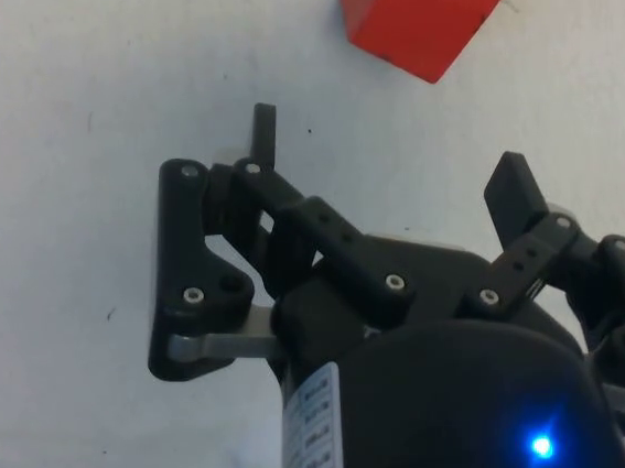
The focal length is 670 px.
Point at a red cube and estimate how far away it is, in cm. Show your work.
Location: (421, 10)
Opposite edges: (344, 22), (483, 22)
Apparent span = 483 − 344 = 139 px
Real span ≈ 6.1 cm
Depth = focal length × real span ÷ apparent span = 670 × 6.1 ÷ 139 = 29.4 cm
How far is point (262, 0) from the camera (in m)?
0.328
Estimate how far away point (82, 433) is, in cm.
61.5
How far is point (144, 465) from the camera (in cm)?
66.3
